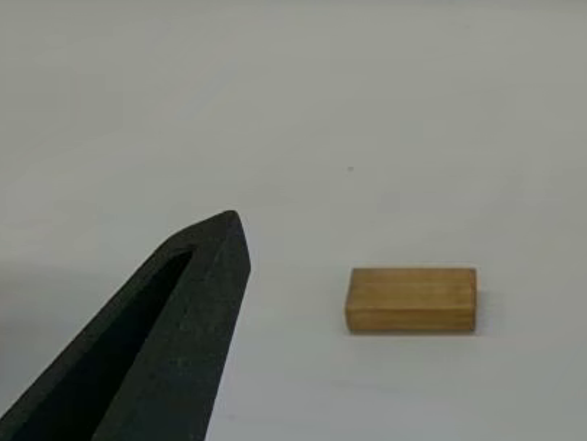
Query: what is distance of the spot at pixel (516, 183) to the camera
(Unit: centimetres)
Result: Maybe 46 centimetres.
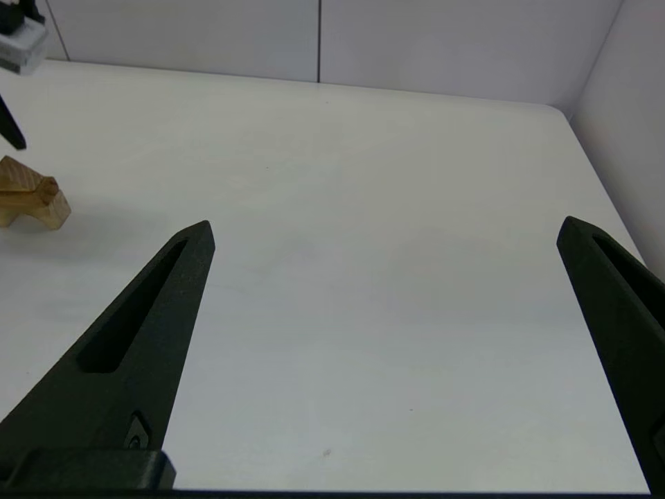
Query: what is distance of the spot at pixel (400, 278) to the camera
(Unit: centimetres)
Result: Maybe 38 centimetres.
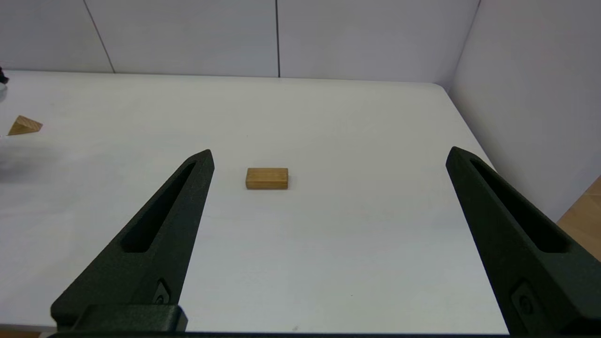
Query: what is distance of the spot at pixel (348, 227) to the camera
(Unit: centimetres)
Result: Maybe 35 centimetres.
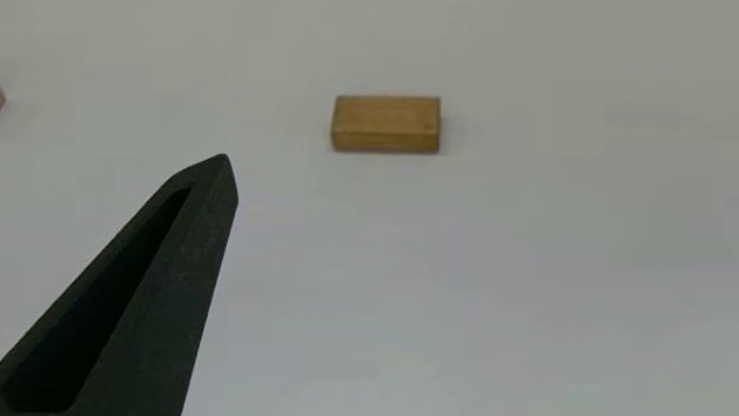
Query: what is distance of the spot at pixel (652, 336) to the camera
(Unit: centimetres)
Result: Maybe 32 centimetres.
